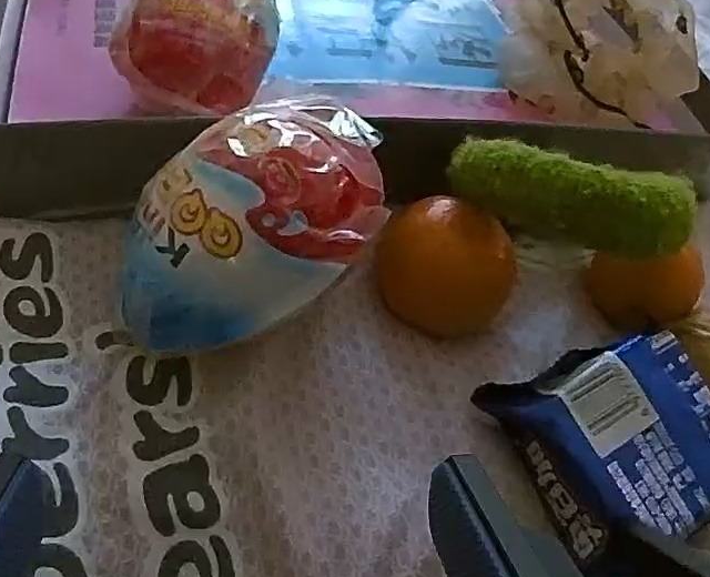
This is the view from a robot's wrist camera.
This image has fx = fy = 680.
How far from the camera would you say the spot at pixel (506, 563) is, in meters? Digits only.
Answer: 0.091
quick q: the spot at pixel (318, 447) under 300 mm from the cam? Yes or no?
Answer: Yes.
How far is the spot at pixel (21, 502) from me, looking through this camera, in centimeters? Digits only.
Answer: 9.9
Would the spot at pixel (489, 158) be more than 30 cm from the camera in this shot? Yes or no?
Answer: No.
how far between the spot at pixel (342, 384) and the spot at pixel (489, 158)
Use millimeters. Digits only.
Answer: 72
